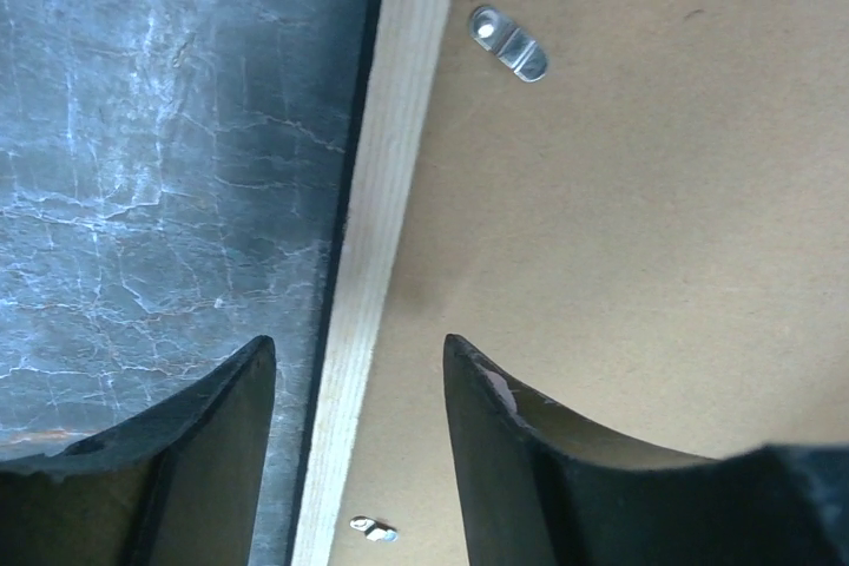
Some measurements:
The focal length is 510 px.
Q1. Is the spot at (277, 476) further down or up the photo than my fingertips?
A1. down

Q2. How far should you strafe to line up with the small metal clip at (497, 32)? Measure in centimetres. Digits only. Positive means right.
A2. 3.6

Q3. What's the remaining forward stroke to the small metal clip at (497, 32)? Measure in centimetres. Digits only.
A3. 5.0

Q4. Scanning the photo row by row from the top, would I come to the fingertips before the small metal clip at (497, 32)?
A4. no

